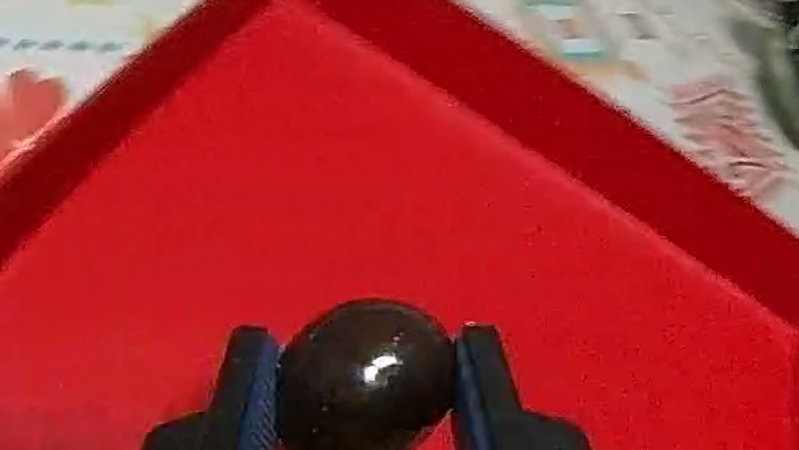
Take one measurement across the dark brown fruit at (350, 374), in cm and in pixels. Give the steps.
Real span ≈ 2.2 cm
Edge pixels: (304, 327), (417, 441)
Span in pixels = √((417 − 304)² + (441 − 327)²) = 161 px
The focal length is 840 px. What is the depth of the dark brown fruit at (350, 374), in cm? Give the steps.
Distance = focal length × real span ÷ span in pixels = 840 × 2.2 ÷ 161 = 11.5 cm
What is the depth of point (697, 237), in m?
0.270
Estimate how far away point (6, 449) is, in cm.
14.4
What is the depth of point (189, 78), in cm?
23.2
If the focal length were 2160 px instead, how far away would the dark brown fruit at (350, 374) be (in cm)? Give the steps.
Distance = focal length × real span ÷ span in pixels = 2160 × 2.2 ÷ 161 = 29.5 cm
